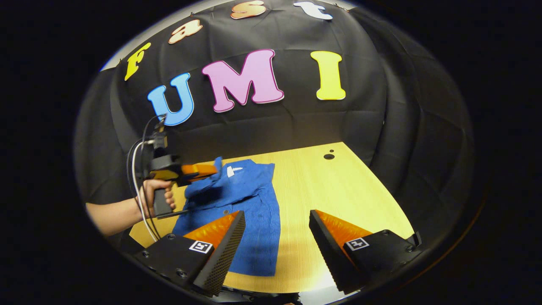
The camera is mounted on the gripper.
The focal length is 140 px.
Comparing the surface at (347, 112) and the surface at (318, 147), the more distant object is the surface at (318, 147).
Judging by eye, the surface at (289, 166) is 0.633 metres from the camera.
From the surface at (356, 212) to the surface at (289, 166) it is 0.384 metres.
Measured from the camera, the surface at (356, 212) is 0.321 metres away.
The depth of the surface at (315, 192) is 0.448 metres.
The surface at (314, 201) appears at a camera distance of 0.410 metres.
The distance between the lens and the surface at (374, 93) is 0.523 metres.
